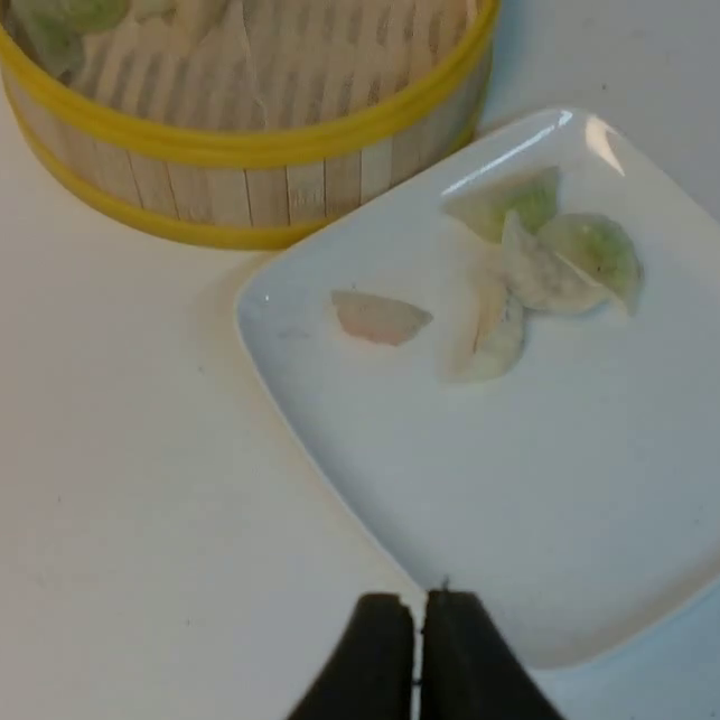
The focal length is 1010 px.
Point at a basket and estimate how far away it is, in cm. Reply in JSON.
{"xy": [222, 141], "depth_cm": 44.7}
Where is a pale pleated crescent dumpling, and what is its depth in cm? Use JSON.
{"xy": [525, 194], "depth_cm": 52.3}
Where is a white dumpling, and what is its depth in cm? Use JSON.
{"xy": [545, 281], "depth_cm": 49.8}
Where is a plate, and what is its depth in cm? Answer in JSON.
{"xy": [570, 488], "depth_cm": 45.1}
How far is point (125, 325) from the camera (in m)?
0.482
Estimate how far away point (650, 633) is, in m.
0.411
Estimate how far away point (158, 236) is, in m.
0.508
